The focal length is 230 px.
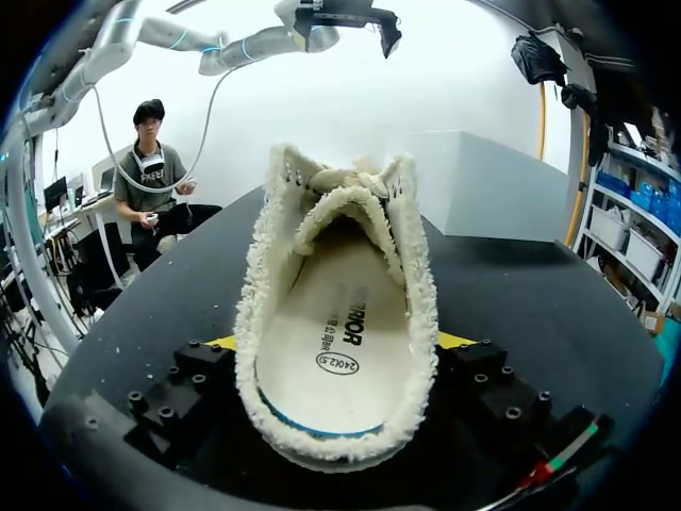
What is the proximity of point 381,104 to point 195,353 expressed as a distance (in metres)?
1.51

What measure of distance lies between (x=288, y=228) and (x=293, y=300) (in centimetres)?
3.6

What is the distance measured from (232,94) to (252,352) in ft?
5.66

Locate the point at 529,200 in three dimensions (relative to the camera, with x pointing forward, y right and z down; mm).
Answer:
(253, 292, -83)

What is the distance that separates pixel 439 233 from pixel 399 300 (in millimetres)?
209

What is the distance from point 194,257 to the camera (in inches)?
7.98

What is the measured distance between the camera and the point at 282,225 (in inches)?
3.96

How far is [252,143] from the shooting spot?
130.9 centimetres

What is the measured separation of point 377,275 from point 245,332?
0.07 metres

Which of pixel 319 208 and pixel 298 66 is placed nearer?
pixel 319 208

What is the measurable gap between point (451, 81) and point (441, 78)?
0.08 meters

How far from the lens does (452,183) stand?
0.26 metres

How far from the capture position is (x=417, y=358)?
0.229 feet

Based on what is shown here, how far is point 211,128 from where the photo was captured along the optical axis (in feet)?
4.08

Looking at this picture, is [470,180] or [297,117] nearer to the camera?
[470,180]

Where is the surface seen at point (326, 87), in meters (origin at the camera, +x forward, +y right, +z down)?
(1.141, -0.107, -1.059)

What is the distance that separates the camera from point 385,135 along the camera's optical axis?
1.27 m

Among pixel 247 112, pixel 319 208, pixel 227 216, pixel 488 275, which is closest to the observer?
pixel 319 208

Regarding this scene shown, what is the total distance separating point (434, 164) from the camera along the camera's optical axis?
30.1 centimetres

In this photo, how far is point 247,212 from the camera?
0.34 metres

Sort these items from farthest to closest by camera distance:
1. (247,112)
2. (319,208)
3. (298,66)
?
(247,112), (298,66), (319,208)

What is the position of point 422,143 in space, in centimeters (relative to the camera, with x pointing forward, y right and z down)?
(33.4, 13.7, -19.0)
